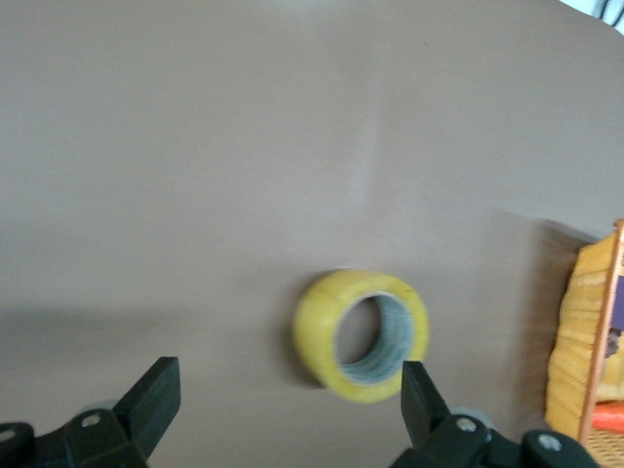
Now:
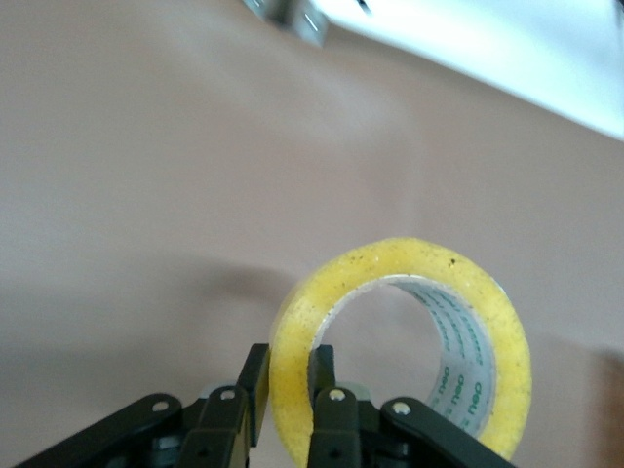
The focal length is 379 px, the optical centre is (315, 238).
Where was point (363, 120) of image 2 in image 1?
out of view
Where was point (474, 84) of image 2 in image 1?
out of view
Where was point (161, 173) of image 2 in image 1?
[122, 49]
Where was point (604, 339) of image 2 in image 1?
[546, 213]
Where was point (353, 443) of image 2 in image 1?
on the gripper
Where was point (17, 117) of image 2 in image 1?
out of view
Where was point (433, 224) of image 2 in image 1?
[400, 106]
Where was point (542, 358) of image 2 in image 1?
[492, 230]
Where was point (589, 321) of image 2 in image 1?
[535, 197]
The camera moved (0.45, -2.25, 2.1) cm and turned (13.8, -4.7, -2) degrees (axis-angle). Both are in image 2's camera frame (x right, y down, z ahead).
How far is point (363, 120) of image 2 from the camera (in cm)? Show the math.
Same point in image 1: out of view, so can't triangulate
Estimated depth: about 35.9 cm
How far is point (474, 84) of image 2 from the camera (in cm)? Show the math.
Same point in image 1: out of view, so can't triangulate
Estimated depth: about 41.1 cm
